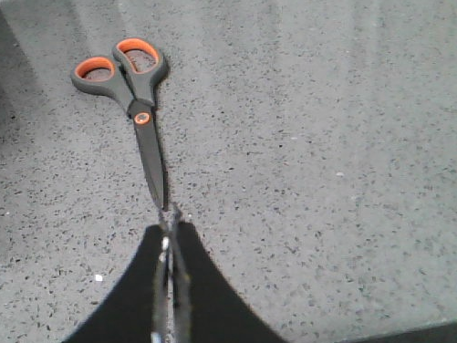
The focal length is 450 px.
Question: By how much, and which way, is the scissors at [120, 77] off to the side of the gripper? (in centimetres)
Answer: Probably 3.6 cm to the left.

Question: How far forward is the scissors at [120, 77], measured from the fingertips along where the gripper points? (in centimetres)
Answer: Still 24.9 cm.

